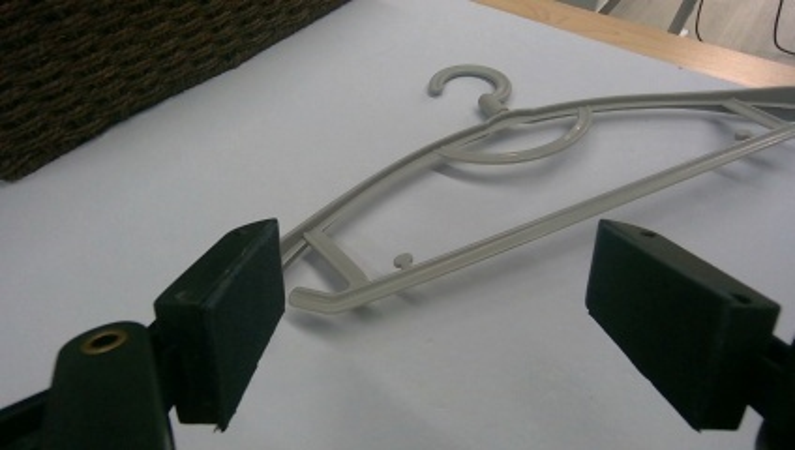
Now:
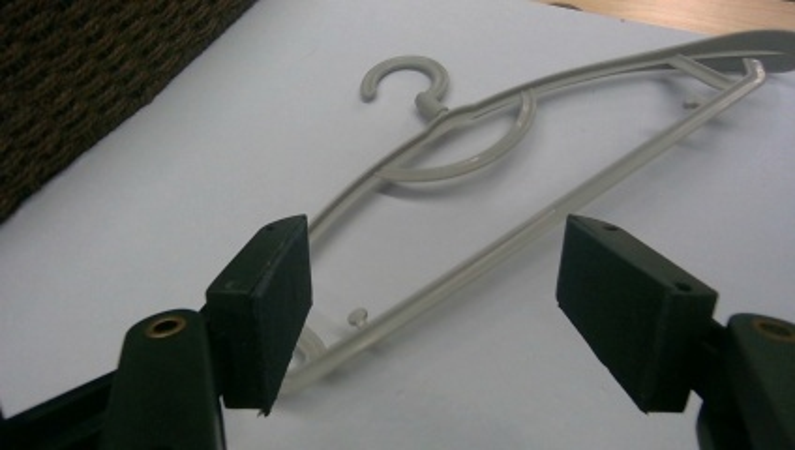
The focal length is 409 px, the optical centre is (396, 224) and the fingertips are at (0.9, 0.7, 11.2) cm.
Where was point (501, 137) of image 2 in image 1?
[555, 139]
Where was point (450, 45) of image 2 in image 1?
[517, 63]
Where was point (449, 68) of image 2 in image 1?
[512, 80]
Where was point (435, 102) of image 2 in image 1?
[498, 103]
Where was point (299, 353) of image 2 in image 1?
[343, 282]
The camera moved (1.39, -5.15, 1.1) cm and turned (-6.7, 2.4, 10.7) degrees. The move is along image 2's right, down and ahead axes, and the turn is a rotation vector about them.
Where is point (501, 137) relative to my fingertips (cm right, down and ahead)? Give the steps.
In image 1: (555, 139)
Lens distortion: small
Without the rotation = (555, 139) rotated by (6.7, -2.4, -10.7) degrees = (518, 62)
Disparity in y = 62 − 137 = -75 px
Pixels from centre = 62 − 224 = -162 px
Depth = (focal length × move down − pixels from centre × move ahead) ÷ disparity = (409 × (-5.15) − (-162) × 1.1) ÷ (-75) = (-2106.35 − (-178.2)) ÷ (-75) = -1928.15 ÷ (-75) = 25.7 cm
Right of the camera = (x − centre x) × depth ÷ focal length = (501 − 396) × 25.7 ÷ 409 = 6.6 cm
Down from the camera = (y − centre y) × depth ÷ focal length = (137 − 224) × 25.7 ÷ 409 = -5.5 cm
From the fingertips = (right, down, depth) − fingertips = (6.6, -5.5, 25.7) − (0.9, 0.7, 11.2) = (5.7, -6.2, 14.5) cm
If I closed now, would that point be between the fingertips? no
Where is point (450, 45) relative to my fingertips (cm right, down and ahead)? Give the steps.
In image 1: (517, 63)
Lens distortion: small
Without the rotation = (517, 63) rotated by (6.7, -2.4, -10.7) degrees = (467, -12)
Disparity in y = -12 − 45 = -57 px
Pixels from centre = -12 − 224 = -236 px
Depth = (focal length × move down − pixels from centre × move ahead) ÷ disparity = (409 × (-5.15) − (-236) × 1.1) ÷ (-57) = (-2106.35 − (-259.6)) ÷ (-57) = -1846.75 ÷ (-57) = 32.4 cm
Right of the camera = (x − centre x) × depth ÷ focal length = (450 − 396) × 32.4 ÷ 409 = 4.3 cm
Down from the camera = (y − centre y) × depth ÷ focal length = (45 − 224) × 32.4 ÷ 409 = -14.2 cm
From the fingertips = (right, down, depth) − fingertips = (4.3, -14.2, 32.4) − (0.9, 0.7, 11.2) = (3.4, -14.9, 21.2) cm
If I closed now, would that point be between the fingertips? no
